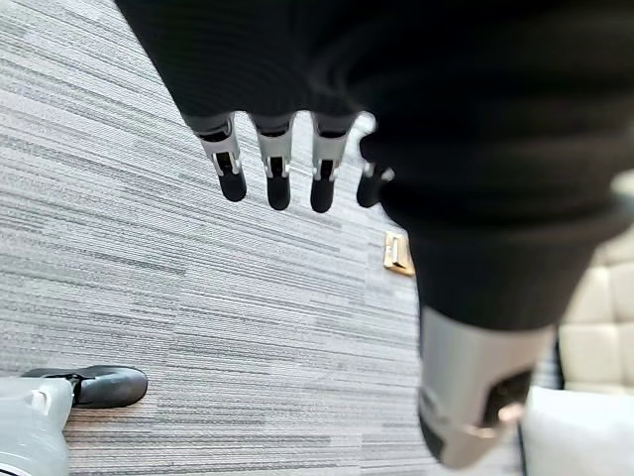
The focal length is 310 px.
Q: please estimate depth for the point at (x=279, y=422)
Measure in inches.
A: 25.0 inches
Q: please estimate depth for the point at (x=521, y=315)
Measure in inches.
A: 2.6 inches
Q: please estimate depth for the point at (x=122, y=401)
Measure in inches.
A: 19.8 inches
Q: please estimate depth for the point at (x=161, y=264)
Measure in inches.
A: 22.6 inches
Q: please estimate depth for the point at (x=266, y=310)
Measure in inches.
A: 26.1 inches
Q: please estimate depth for the point at (x=620, y=250)
Measure in inches.
A: 40.4 inches
Q: Find out if the point at (x=182, y=200) is farther than 40 inches from the camera
Return a boolean.
A: False
